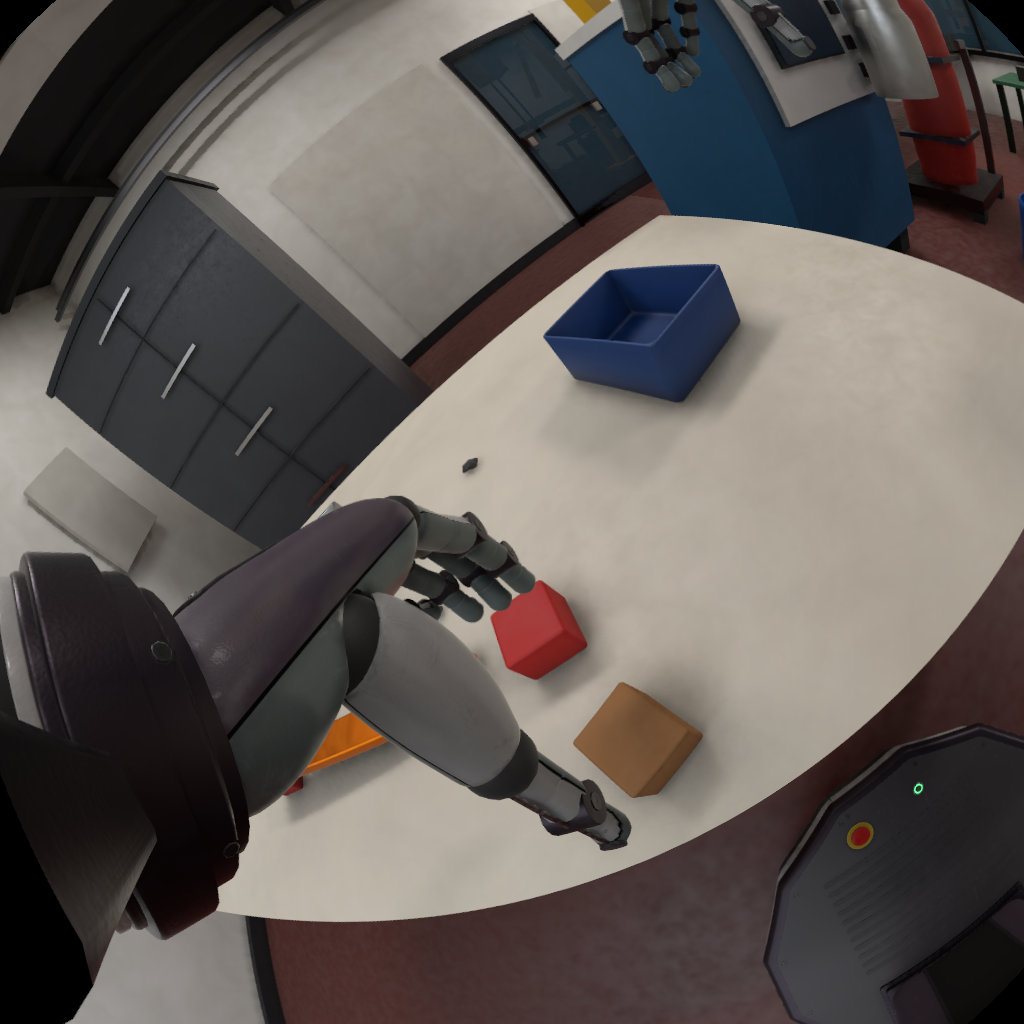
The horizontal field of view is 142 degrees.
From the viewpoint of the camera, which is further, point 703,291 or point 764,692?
point 703,291

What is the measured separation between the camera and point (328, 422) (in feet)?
6.63

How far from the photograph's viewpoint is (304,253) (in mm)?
3016

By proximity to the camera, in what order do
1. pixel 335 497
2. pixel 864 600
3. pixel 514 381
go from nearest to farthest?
1. pixel 864 600
2. pixel 514 381
3. pixel 335 497

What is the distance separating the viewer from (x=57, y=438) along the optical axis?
68.67 inches

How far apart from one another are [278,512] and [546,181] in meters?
3.85

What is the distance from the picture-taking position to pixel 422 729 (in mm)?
78

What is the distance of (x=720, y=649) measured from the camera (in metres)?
0.26

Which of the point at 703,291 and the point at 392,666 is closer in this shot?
the point at 392,666

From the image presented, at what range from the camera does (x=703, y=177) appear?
103.7 centimetres

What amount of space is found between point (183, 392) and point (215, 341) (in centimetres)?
34.6

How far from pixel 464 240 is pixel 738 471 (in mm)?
4042

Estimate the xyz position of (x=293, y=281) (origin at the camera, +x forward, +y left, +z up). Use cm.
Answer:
(168.1, 111.7, 117.9)

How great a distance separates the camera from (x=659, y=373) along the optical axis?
0.39 metres

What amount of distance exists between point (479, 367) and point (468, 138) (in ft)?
12.24

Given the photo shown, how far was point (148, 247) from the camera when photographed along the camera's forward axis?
1.13 m

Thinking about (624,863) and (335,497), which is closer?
(624,863)

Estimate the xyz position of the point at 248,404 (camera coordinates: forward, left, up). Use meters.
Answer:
(1.811, 1.379, 0.563)

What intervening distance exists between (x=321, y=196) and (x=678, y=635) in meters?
4.26

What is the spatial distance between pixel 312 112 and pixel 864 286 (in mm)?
4421

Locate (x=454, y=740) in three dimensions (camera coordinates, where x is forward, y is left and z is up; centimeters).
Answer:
(8.1, 1.3, -5.0)

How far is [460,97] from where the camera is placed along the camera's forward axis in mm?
2444

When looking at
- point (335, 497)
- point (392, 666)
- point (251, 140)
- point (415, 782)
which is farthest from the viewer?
point (251, 140)
